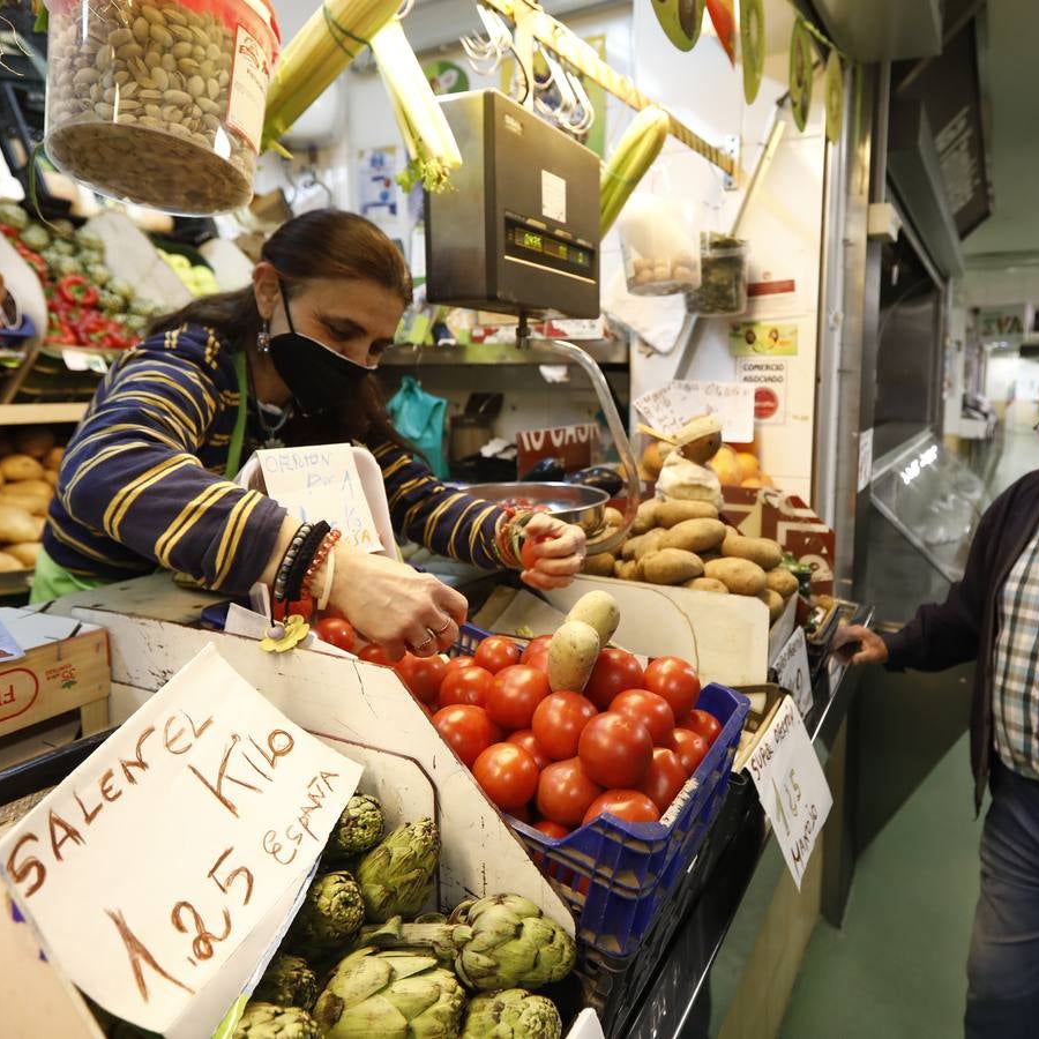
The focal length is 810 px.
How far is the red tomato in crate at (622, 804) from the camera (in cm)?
92.1
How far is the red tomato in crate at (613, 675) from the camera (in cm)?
117.5
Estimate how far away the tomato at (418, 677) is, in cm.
122.9
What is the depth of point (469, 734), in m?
1.066
